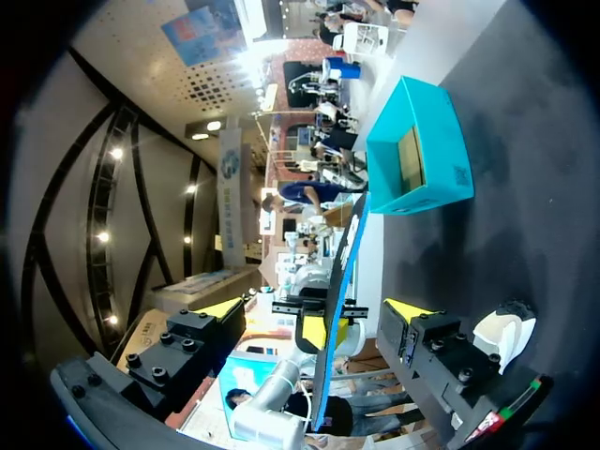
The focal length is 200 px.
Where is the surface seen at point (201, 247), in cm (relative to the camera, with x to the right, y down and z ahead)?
(-419.0, 61.6, 648.4)

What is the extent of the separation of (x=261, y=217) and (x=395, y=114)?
6.719 metres

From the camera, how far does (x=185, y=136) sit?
5.510 m

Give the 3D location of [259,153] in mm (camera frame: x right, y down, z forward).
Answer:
(-1974, -2799, 6583)

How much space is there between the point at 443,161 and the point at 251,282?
7.359 metres

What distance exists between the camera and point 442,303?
41.5cm

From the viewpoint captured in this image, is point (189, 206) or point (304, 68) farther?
point (189, 206)

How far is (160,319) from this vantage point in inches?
147.72

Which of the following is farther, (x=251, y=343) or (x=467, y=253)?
(x=251, y=343)

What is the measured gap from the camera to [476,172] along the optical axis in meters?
0.303

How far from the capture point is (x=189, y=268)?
5820mm

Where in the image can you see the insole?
[346,272]

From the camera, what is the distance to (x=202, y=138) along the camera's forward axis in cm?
569.5

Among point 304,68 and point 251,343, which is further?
point 304,68

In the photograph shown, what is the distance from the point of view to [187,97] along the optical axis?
422.8cm

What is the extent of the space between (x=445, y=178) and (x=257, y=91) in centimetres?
640.2

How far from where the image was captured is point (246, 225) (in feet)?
22.329

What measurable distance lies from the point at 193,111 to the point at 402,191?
283.62 inches
